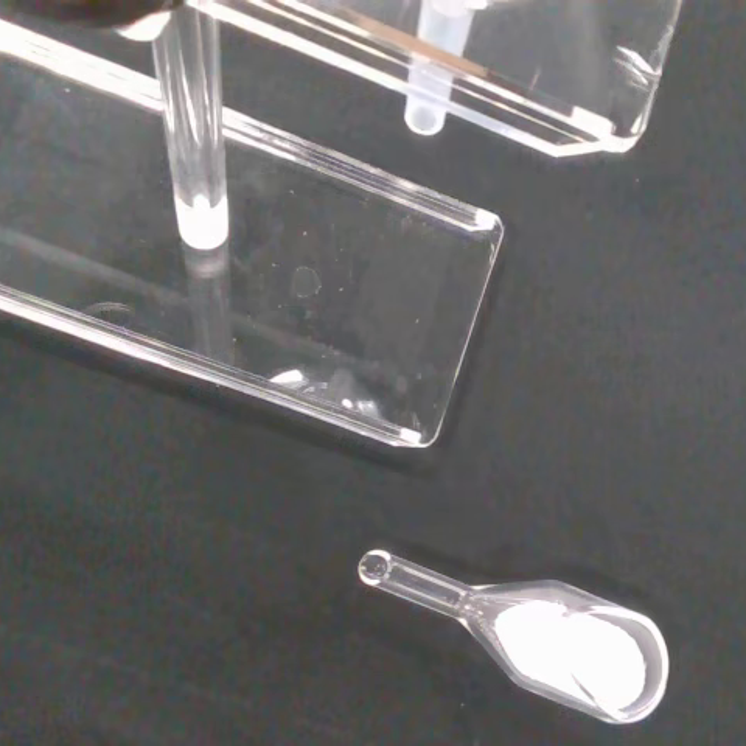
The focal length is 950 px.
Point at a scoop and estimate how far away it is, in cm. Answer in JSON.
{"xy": [571, 645], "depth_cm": 31.0}
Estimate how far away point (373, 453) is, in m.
0.326
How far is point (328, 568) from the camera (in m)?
0.311
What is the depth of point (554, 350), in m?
0.355
